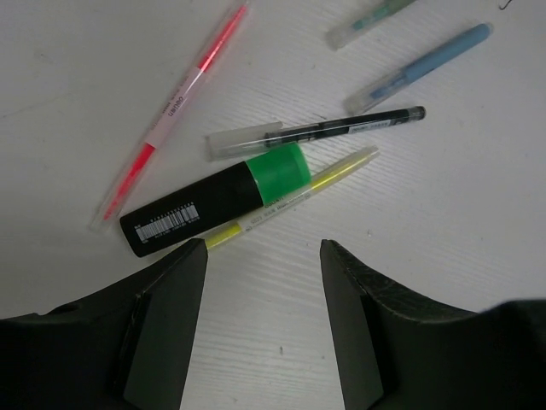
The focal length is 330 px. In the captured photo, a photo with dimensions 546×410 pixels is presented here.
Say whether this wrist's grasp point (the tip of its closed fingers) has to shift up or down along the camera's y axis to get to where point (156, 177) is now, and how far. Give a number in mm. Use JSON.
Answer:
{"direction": "up", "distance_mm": 34}

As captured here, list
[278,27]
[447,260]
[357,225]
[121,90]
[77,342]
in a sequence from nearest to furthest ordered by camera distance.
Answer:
[77,342] → [121,90] → [278,27] → [357,225] → [447,260]

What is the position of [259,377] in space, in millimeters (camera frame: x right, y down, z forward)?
(-10, 104, 206)

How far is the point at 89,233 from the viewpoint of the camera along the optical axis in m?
0.174

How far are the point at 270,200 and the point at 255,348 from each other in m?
0.092

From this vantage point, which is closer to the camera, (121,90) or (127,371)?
(127,371)

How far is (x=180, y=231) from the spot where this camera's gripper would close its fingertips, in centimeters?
5.1

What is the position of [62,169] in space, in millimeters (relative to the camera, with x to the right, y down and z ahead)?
(-108, -21, 168)

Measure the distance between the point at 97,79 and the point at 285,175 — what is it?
0.359 feet

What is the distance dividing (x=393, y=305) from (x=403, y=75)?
185 mm

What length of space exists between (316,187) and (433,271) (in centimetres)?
11.0

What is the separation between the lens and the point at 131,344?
0.074 meters

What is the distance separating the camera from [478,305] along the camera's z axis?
25.1 centimetres

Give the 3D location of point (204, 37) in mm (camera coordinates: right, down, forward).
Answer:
(-39, -95, 183)

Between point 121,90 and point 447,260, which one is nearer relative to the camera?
point 121,90

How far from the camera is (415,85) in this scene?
0.222 m

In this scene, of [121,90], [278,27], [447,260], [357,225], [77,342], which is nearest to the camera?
[77,342]

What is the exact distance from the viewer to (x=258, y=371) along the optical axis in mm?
205

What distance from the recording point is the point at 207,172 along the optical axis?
18.8 cm

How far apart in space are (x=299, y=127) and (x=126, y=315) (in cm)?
15.2

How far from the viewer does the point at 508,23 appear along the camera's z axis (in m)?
0.240

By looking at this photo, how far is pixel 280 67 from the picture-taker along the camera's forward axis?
19.6 cm

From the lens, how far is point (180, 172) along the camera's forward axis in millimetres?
184

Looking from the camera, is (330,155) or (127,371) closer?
(127,371)

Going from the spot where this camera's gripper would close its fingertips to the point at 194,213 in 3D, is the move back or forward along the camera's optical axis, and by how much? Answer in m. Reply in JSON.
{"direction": "forward", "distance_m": 0.026}

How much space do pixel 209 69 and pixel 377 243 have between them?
0.150m

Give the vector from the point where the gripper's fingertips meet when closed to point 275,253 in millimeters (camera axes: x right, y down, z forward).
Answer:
(6, 10, 53)
